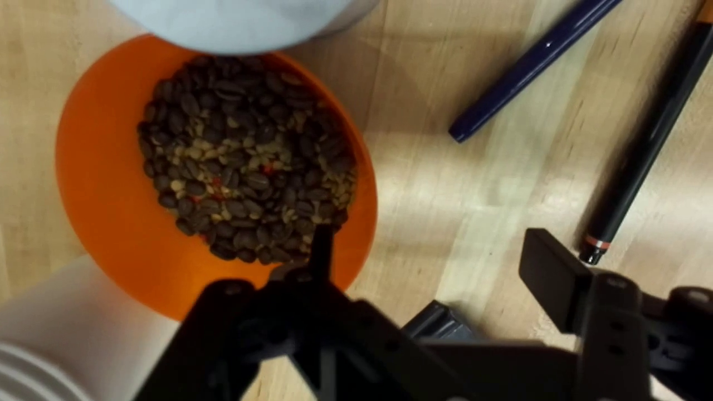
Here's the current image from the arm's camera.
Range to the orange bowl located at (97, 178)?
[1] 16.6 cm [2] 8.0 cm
1
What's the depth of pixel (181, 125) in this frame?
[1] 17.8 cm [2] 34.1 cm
1
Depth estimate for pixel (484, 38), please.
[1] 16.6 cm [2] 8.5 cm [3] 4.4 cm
1
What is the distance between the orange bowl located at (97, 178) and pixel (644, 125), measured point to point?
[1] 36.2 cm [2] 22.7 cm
2
